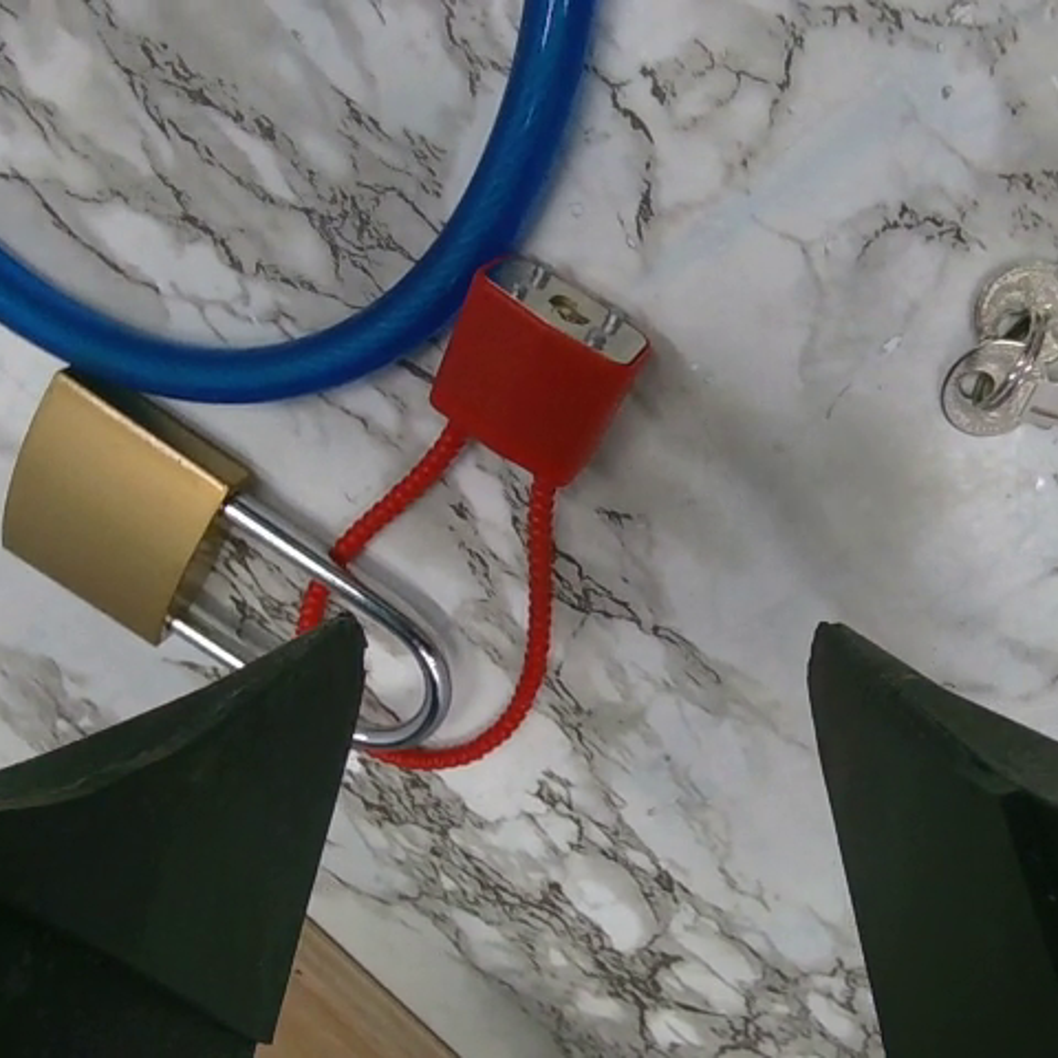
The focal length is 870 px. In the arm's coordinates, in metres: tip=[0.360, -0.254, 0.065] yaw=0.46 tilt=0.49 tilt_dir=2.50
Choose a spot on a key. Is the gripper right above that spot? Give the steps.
Key: pixel (1050, 287)
Going straight down, the gripper lands at: (646, 533)
Error right in the image: about 0.074 m
Error up in the image: about 0.056 m
Image right, in the arm's axes = (cos(yaw), sin(yaw)) = (cos(0.46), sin(0.46)) = (0.896, 0.444)
Image up, in the arm's axes = (-sin(yaw), cos(yaw)) = (-0.444, 0.896)
Move = error right * image right + error up * image up = 0.074 * (0.896, 0.444) + 0.056 * (-0.444, 0.896) = (0.041, 0.083) m
Target = tip + move = (0.360, -0.254) + (0.041, 0.083) = (0.401, -0.171) m
Distance to move = sqrt(0.041^2 + 0.083^2) = 0.093 m
Lined up (within 0.02 m)? 0.093 >= 0.02, so no
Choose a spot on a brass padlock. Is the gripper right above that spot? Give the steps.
Brass padlock: pixel (124, 505)
Going straight down, the gripper lands at: (646, 533)
Error right in the image: about -0.118 m
Error up in the image: about 0.004 m
Image right, in the arm's axes = (cos(yaw), sin(yaw)) = (cos(0.46), sin(0.46)) = (0.896, 0.444)
Image up, in the arm's axes = (-sin(yaw), cos(yaw)) = (-0.444, 0.896)
Move = error right * image right + error up * image up = -0.118 * (0.896, 0.444) + 0.004 * (-0.444, 0.896) = (-0.108, -0.049) m
Target = tip + move = (0.360, -0.254) + (-0.108, -0.049) = (0.252, -0.303) m
Distance to move = sqrt((-0.108)^2 + (-0.049)^2) = 0.119 m
Lined up (within 0.02 m)? 0.119 >= 0.02, so no
